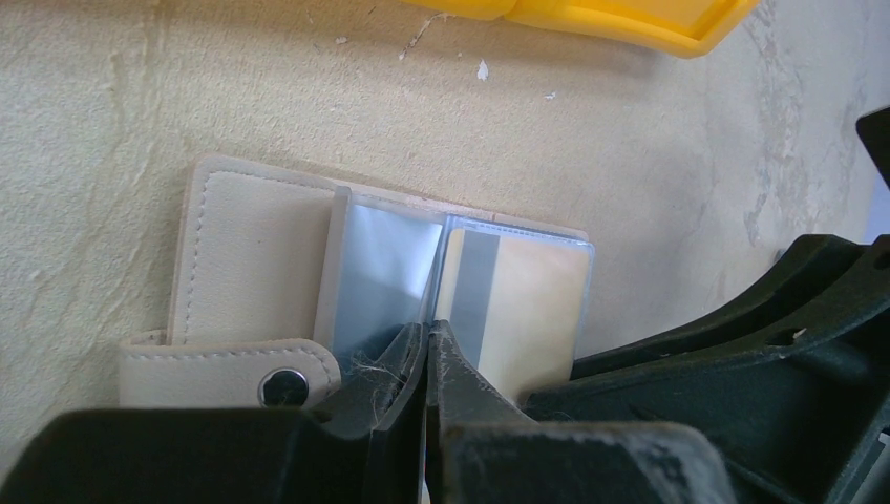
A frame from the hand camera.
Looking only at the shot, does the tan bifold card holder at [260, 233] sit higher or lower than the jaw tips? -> higher
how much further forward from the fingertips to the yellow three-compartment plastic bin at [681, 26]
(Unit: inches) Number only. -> 3.9
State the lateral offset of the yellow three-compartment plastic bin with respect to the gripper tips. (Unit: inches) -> right 3.8
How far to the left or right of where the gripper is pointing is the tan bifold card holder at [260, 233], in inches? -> left 1.6
